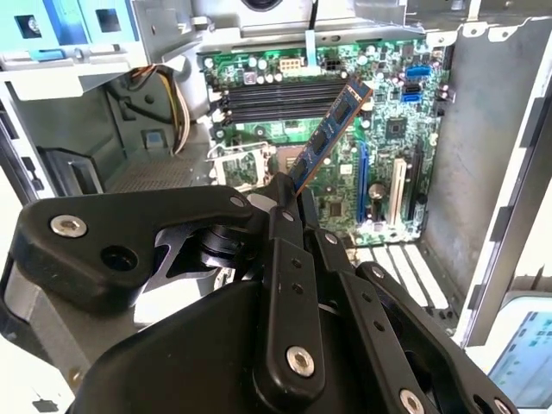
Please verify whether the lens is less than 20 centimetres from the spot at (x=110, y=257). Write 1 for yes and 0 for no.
1
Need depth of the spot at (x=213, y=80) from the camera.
33.9 centimetres
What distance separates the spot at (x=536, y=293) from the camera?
49.7 centimetres
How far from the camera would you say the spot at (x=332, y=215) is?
42.4 centimetres
